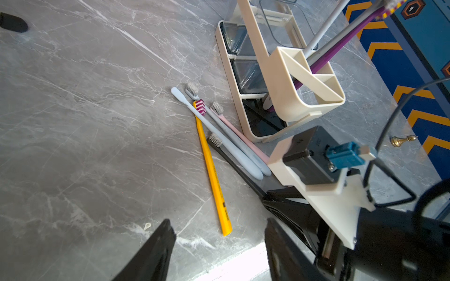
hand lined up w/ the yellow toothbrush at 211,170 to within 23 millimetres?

Nope.

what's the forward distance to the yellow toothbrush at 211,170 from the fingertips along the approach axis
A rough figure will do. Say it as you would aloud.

One hundred fourteen millimetres.

